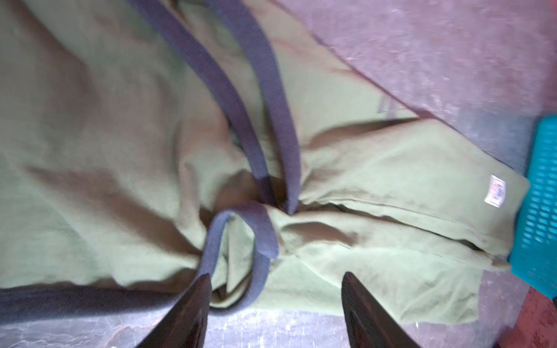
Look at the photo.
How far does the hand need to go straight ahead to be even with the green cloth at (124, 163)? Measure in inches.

approx. 2.5 in

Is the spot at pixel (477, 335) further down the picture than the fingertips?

yes

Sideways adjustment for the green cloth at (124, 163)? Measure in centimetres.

left: 10.3 cm

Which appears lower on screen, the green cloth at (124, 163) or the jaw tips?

the jaw tips

